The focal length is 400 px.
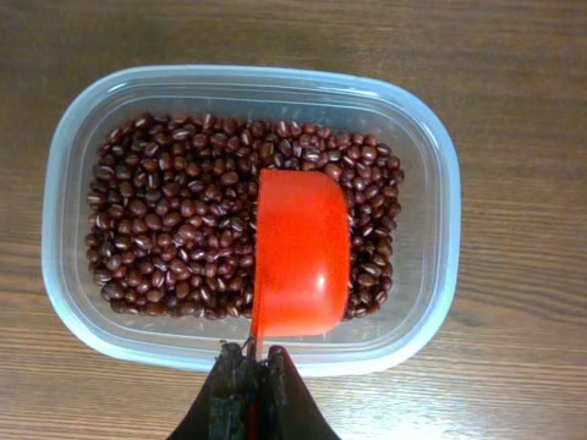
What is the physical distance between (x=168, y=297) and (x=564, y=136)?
0.24m

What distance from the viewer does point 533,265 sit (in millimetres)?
239

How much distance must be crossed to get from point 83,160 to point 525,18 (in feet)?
0.86

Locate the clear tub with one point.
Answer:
[70, 183]

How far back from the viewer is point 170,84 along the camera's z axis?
15.5 cm

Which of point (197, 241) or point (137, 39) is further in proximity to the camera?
point (137, 39)

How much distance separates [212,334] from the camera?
0.549ft

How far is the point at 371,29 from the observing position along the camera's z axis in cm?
23.9

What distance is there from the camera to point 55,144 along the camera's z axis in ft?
0.48

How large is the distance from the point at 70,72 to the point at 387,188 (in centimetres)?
19.2

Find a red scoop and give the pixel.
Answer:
(301, 249)

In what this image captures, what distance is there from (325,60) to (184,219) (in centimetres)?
13.1

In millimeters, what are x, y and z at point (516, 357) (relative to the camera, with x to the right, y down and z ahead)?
(126, 78, 235)

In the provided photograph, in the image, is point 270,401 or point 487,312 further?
point 487,312

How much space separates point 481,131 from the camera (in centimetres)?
24.1

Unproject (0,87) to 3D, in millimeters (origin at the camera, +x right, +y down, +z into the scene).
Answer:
(-172, -78, 218)

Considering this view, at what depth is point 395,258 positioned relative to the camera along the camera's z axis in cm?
19.0

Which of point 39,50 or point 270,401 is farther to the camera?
point 39,50

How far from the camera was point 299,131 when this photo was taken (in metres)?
0.18
